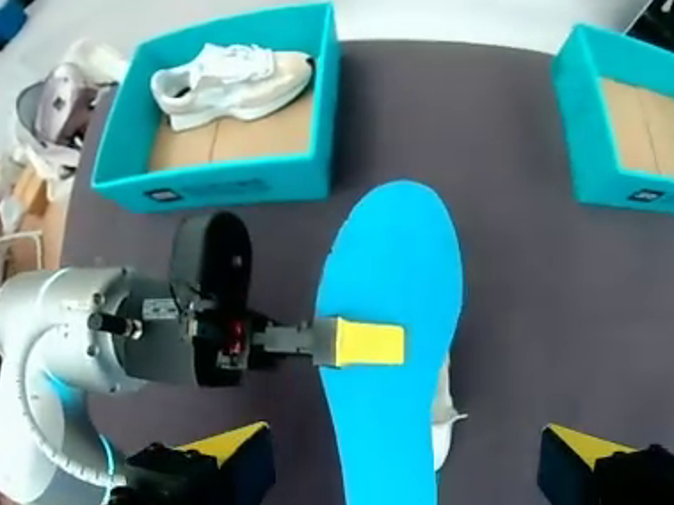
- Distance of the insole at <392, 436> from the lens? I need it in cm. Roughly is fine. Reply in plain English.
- 20 cm from the camera.
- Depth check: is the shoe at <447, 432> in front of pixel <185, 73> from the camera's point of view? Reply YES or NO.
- YES
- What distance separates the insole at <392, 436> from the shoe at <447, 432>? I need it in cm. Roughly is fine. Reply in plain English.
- My estimate is 29 cm.
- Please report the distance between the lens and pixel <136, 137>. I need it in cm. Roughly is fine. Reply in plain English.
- Roughly 59 cm from the viewpoint.
